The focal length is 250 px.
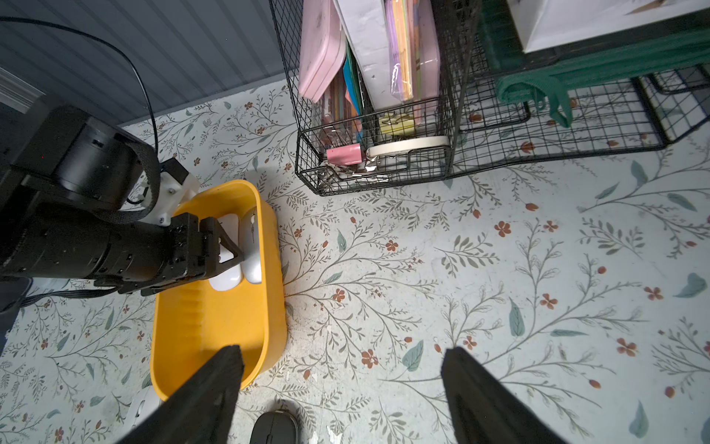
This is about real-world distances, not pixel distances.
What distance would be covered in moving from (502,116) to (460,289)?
21.7 cm

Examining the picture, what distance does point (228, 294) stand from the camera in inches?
14.52

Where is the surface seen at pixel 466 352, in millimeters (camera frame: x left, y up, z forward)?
(-43, -44, 86)

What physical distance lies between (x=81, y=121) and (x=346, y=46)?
0.768 ft

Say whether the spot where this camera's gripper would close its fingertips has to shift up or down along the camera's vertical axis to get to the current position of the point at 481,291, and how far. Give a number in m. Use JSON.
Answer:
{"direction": "down", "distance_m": 0.027}

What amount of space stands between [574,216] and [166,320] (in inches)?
19.41

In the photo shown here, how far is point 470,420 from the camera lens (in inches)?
3.09

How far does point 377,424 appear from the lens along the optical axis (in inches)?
10.58

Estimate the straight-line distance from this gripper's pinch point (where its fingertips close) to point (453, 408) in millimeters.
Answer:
41

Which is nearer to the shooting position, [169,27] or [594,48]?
[594,48]

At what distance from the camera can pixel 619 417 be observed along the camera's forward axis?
0.216 m

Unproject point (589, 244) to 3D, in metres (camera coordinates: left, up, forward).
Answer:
(-0.257, -0.026, 0.260)

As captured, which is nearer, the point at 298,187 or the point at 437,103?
the point at 437,103

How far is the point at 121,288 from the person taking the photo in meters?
0.236

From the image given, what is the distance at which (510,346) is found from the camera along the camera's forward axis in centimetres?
25.4

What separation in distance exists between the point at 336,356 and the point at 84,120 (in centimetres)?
30.9

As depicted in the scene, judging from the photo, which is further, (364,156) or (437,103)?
(364,156)

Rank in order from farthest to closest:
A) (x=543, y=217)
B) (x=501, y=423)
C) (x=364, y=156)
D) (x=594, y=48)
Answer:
1. (x=364, y=156)
2. (x=543, y=217)
3. (x=594, y=48)
4. (x=501, y=423)

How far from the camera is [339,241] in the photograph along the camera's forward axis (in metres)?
0.350

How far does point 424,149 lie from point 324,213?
16.5cm

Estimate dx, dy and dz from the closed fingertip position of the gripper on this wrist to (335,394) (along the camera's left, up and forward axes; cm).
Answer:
(1.1, -14.2, 19.5)

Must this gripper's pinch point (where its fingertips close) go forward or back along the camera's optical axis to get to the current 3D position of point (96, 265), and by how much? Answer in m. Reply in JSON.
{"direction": "forward", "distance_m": 0.106}

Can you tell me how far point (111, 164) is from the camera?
187 millimetres

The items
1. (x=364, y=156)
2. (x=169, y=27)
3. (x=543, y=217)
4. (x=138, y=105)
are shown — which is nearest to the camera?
(x=543, y=217)

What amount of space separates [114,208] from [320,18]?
274 mm

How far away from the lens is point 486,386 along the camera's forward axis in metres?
0.071

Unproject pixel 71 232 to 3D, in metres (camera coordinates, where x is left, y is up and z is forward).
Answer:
(0.201, -0.011, 0.183)
